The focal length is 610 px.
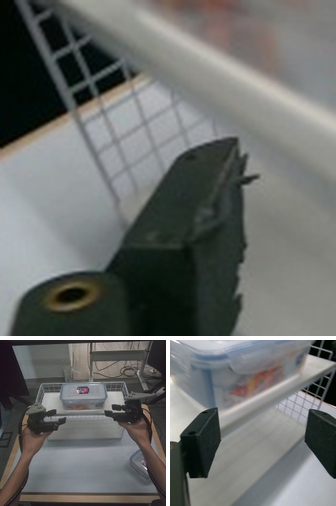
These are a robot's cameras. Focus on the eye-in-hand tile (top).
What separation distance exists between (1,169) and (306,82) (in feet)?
1.404

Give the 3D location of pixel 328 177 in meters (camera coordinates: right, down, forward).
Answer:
(0.045, 0.003, 0.166)

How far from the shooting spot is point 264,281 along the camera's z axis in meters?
0.378

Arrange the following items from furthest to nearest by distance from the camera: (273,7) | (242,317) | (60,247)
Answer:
(60,247) > (242,317) > (273,7)

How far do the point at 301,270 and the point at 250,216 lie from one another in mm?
61

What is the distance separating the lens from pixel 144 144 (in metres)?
0.534

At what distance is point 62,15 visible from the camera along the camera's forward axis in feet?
1.028

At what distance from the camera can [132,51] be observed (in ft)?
0.824

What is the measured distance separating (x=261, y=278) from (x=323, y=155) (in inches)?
8.70

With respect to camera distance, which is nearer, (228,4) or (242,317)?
(228,4)

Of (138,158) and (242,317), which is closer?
(242,317)

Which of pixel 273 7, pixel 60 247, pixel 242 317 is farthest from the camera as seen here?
pixel 60 247

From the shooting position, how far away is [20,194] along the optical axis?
0.535m

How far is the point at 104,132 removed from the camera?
1.849 ft

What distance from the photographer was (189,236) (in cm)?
6.9

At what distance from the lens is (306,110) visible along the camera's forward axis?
18.4cm

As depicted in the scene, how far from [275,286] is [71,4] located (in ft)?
0.652

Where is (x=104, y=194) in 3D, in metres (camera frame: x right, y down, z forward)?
(-0.045, 0.021, 0.505)

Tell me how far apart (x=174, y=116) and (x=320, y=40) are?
39.4 cm

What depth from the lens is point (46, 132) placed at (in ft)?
1.956

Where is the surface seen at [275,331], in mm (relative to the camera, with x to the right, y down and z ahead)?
(62, 95, 350)

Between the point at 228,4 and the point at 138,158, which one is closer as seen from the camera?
the point at 228,4

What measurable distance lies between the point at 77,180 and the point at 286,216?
0.627 ft
